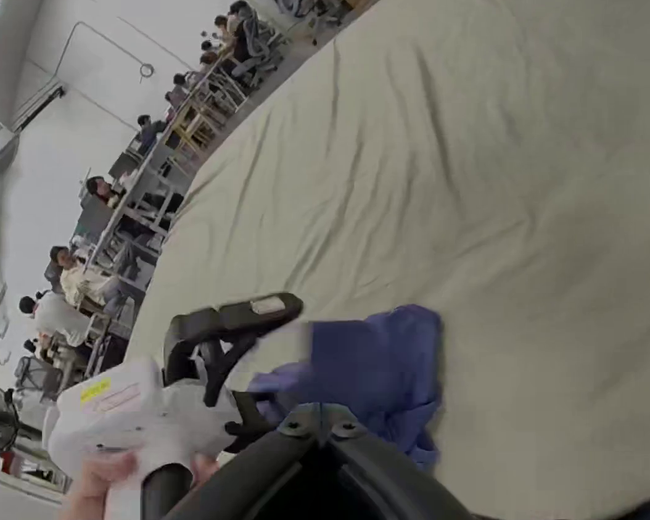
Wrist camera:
* **the surface at (114, 480) camera depth (centimeters):** 16.4
* **the surface at (339, 264) depth estimate (centimeters):** 48.7
* **camera range gap the surface at (130, 198) over the surface at (534, 413) (centimeters):** 169.4
* **the surface at (522, 72) depth value (centimeters):** 38.8
* **the surface at (99, 34) behind the surface at (464, 303) (depth) (centimeters):** 540.3
* **Euclidean distance the surface at (464, 303) to the surface at (130, 198) (centimeters):** 211.5
